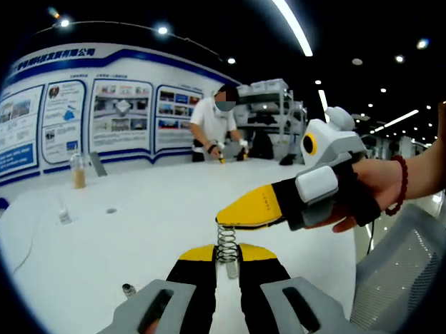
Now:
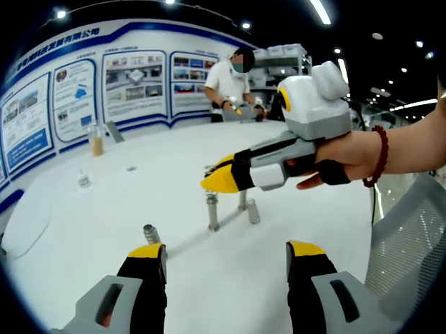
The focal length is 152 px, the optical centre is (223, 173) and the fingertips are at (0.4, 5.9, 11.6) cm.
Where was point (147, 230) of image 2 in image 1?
[126, 289]
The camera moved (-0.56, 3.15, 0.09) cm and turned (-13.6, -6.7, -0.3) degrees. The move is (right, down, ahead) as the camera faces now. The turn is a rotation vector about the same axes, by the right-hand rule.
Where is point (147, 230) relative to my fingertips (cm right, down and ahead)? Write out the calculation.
Same point in image 1: (126, 289)
Lens distortion: too large to triangulate
Depth by eye: about 14.0 cm
Right of the camera: about -8.1 cm
Down from the camera: about 6.1 cm
Offset = (right, down, depth) - fingertips = (-8.1, 6.1, 14.0) - (0.4, 5.9, 11.6) = (-8.5, 0.2, 2.4) cm
Is that point where the fingertips would close? no
